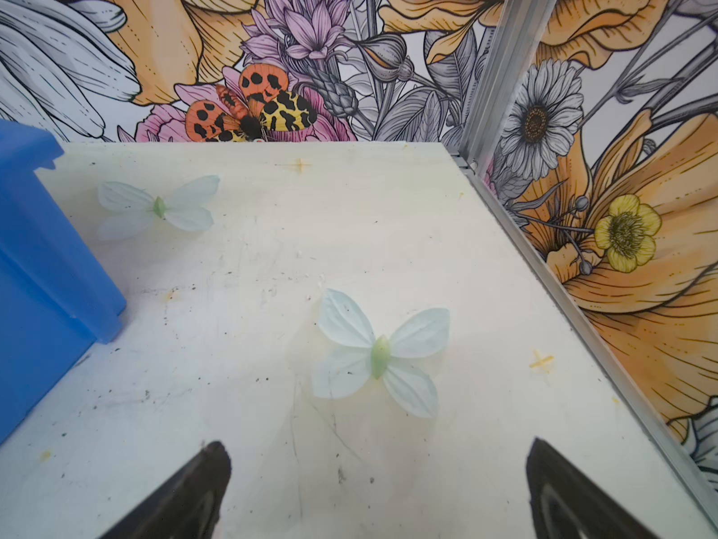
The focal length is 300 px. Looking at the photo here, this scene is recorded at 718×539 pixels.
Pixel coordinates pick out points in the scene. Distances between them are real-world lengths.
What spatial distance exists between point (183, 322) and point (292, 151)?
0.23 metres

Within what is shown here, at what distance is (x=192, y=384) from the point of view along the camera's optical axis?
0.635 ft

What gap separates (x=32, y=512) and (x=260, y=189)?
0.26 meters

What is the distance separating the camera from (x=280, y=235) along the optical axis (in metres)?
0.29

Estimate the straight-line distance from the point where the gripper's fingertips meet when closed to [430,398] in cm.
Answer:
11.8

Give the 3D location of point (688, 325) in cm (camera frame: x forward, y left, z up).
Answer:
(22.6, -26.9, -4.3)

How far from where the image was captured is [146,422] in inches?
7.00

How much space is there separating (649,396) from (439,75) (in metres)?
0.41

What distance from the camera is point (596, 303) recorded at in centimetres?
30.4

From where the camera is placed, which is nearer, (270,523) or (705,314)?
(270,523)

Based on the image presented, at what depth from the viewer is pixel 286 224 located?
0.970 ft

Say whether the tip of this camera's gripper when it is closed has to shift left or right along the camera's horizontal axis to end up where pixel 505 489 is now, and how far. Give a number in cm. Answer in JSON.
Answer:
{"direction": "right", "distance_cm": 8.1}

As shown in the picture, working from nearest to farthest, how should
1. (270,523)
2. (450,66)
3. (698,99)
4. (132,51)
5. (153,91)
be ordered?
(270,523)
(698,99)
(132,51)
(153,91)
(450,66)

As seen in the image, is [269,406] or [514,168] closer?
[269,406]

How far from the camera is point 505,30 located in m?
0.36

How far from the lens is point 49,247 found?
0.16 metres

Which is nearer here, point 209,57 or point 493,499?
point 493,499

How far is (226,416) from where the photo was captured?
18.3cm

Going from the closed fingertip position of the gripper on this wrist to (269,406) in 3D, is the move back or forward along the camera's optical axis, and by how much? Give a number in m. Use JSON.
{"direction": "forward", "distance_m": 0.096}

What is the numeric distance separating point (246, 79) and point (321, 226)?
0.19 metres

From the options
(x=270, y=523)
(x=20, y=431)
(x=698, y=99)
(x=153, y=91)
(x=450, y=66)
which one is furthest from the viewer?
(x=450, y=66)

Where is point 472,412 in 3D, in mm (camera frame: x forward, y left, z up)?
(194, -76, -90)

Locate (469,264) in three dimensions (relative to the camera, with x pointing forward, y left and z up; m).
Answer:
(0.283, -0.106, 0.003)

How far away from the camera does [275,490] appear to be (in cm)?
16.0

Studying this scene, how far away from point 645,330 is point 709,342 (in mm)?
44

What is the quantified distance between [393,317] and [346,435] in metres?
0.09

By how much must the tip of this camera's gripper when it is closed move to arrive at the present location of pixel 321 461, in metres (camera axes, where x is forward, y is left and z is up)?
(0.079, 0.026, -0.049)
